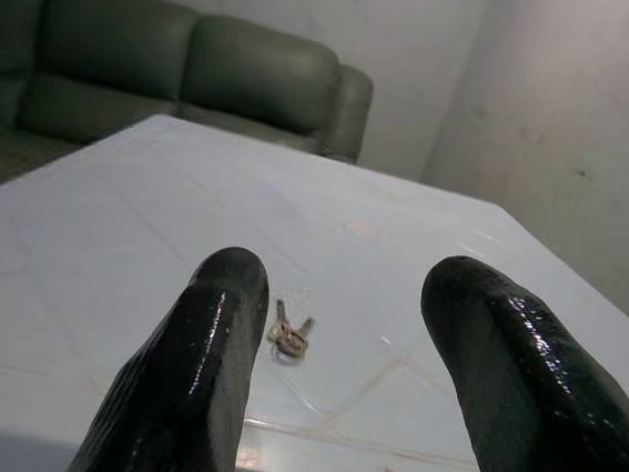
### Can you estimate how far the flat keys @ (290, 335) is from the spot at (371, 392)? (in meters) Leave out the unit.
0.071

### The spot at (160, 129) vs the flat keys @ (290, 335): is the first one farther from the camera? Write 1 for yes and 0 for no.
1

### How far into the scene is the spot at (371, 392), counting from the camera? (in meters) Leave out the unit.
0.310

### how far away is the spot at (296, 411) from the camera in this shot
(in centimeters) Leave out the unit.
27.5

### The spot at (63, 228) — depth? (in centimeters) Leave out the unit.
39.5

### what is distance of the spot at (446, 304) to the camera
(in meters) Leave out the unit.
0.094

